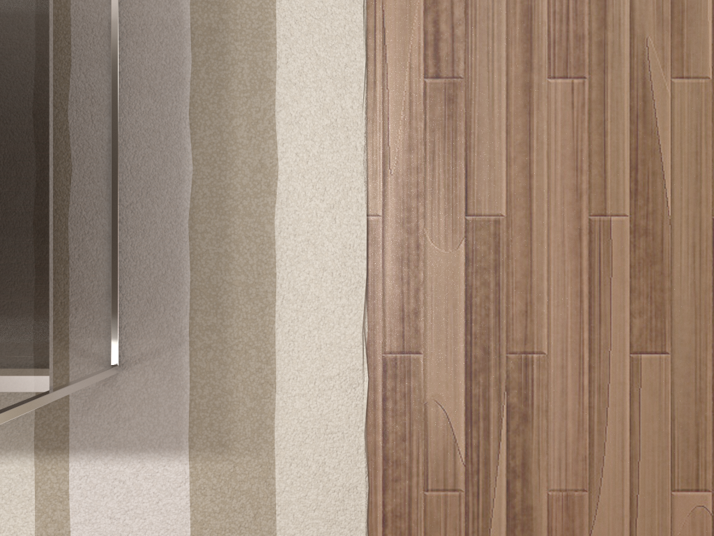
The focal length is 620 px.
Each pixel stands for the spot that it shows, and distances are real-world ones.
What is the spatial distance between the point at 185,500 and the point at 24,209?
2.17 feet

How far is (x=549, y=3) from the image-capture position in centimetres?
129

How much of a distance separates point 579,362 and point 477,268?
288mm

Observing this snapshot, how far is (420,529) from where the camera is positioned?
129cm

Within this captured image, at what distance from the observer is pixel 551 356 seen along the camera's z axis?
1.29 meters

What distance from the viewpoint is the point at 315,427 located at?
1277 millimetres

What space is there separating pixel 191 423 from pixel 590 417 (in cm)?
83

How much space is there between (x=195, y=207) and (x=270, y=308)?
26cm

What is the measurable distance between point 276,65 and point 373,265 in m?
0.46

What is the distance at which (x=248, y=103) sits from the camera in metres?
1.28

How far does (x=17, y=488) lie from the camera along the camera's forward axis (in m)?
1.28

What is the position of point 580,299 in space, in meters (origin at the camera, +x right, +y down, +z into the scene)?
(0.47, 0.07, 1.29)

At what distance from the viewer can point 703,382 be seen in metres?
1.29

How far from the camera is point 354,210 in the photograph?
4.19ft

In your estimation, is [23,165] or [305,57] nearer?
[23,165]

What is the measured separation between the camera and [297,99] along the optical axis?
4.20 ft

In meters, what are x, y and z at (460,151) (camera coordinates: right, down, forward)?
(0.22, -0.24, 1.29)

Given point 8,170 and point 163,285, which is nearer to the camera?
point 8,170

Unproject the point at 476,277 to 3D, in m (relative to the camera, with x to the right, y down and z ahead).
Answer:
(0.25, 0.02, 1.29)

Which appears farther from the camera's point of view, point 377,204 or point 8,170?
point 377,204

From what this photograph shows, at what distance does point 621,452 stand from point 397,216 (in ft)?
2.22
